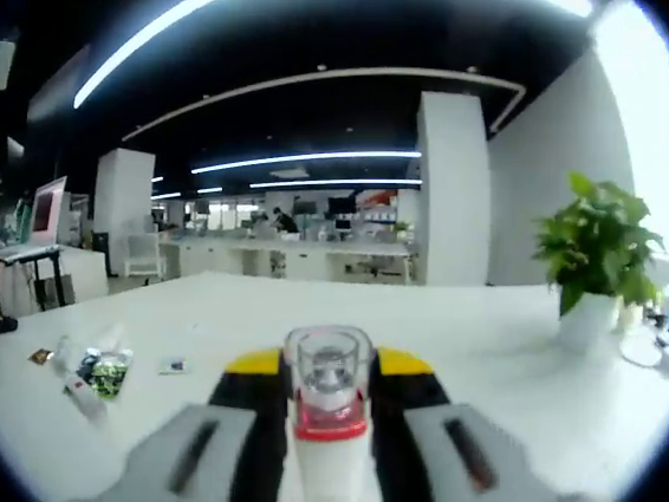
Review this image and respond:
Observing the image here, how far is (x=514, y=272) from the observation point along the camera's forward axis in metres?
2.565

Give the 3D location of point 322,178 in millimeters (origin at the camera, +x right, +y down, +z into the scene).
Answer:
(-273, -1606, 5367)

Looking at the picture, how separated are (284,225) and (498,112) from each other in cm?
440.1

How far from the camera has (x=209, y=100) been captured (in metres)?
2.598

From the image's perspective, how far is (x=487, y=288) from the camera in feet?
2.791

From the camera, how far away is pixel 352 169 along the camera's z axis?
5143 millimetres

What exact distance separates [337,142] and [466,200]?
284.4 cm

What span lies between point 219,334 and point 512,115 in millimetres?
3766

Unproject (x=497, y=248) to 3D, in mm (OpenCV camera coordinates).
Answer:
(2427, -13, 3134)

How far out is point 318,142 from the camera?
4.352m

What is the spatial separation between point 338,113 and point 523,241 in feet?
10.069

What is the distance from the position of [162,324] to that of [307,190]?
497.8 cm

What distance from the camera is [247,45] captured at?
1.718 meters

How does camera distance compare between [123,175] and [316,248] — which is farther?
[123,175]

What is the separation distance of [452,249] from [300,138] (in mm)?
3296

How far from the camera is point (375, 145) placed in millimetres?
4301

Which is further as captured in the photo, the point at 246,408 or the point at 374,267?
the point at 374,267

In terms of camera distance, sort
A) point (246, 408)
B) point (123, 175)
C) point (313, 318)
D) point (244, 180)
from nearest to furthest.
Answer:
point (246, 408)
point (313, 318)
point (123, 175)
point (244, 180)

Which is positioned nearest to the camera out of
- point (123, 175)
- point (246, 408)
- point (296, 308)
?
point (246, 408)

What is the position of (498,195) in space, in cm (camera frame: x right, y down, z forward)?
(249.1, -81.6, 310.4)

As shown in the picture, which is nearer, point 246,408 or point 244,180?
point 246,408

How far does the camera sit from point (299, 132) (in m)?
3.937

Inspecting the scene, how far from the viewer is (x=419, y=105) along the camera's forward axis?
2.716 m
